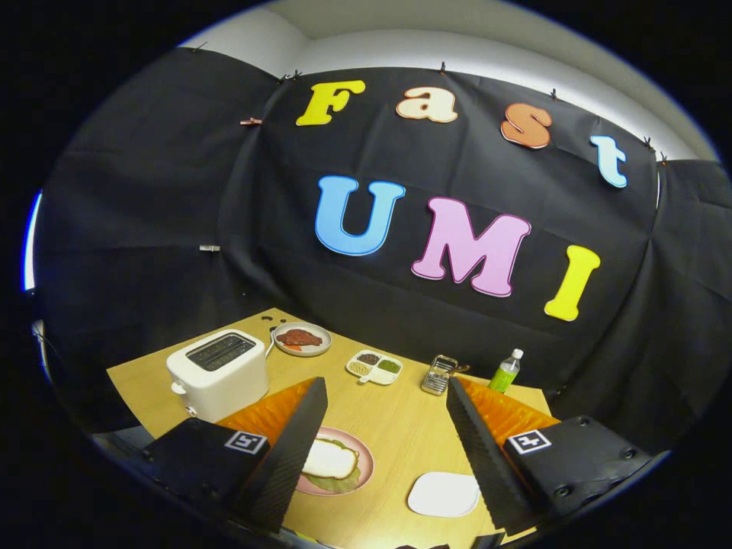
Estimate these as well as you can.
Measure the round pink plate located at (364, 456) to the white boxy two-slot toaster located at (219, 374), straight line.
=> 0.314 m
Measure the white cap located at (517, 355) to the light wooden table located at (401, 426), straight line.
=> 0.373 m
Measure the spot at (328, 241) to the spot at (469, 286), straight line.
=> 0.530 m
